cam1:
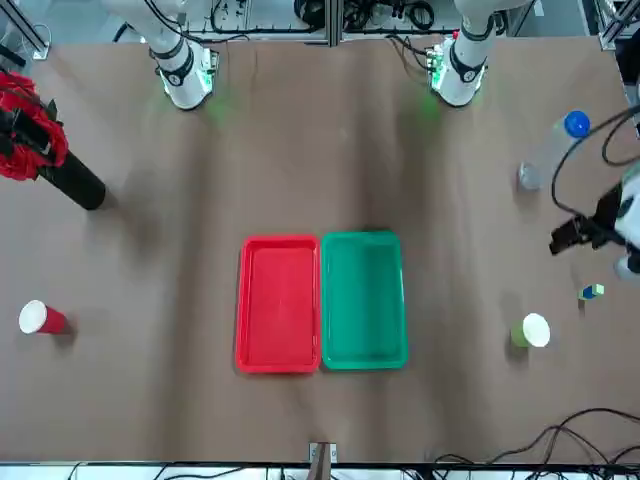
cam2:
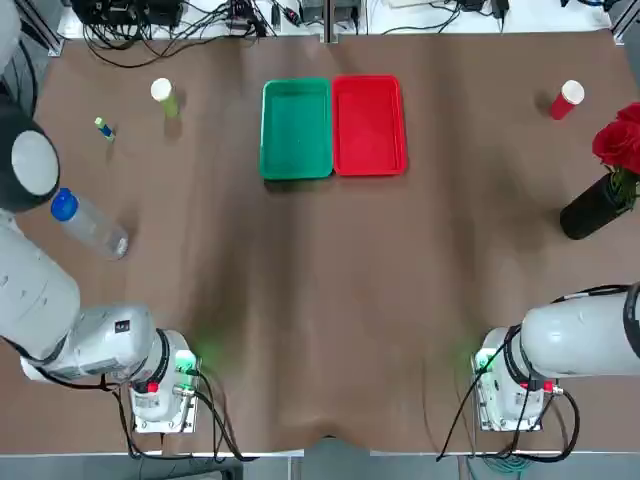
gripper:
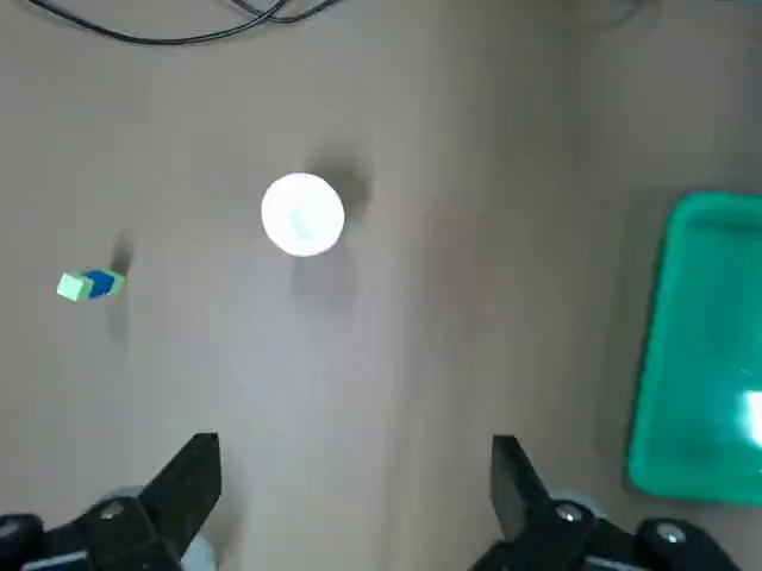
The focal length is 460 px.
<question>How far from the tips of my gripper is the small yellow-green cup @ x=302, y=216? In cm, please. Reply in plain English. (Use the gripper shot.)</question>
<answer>Something like 30.0 cm.</answer>
